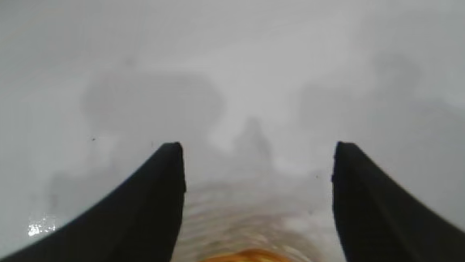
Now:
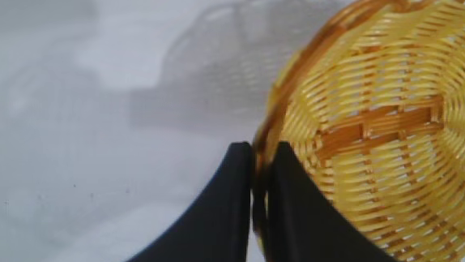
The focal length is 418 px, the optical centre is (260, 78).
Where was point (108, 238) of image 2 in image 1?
out of view
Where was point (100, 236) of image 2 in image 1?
out of view
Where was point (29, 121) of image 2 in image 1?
hidden
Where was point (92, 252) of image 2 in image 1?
out of view
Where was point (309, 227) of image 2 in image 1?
on the gripper
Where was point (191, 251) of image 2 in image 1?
on the gripper
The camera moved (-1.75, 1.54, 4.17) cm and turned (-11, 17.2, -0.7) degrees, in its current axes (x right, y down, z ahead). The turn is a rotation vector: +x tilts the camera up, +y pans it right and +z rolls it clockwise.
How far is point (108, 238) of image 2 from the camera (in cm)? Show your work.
Match in image 1: out of view, so can't triangulate
Depth by eye ≈ 19.0 cm
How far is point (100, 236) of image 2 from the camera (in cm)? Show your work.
Match in image 1: out of view, so can't triangulate
Depth by eye ≈ 18.8 cm
